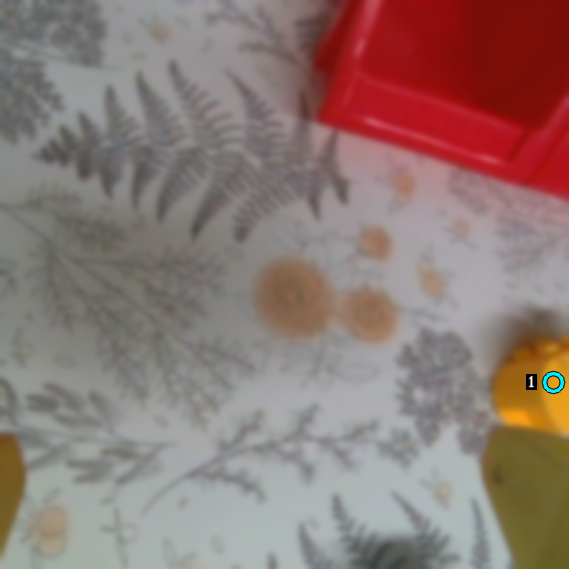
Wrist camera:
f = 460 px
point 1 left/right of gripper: right
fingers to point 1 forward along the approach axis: 10.4 cm
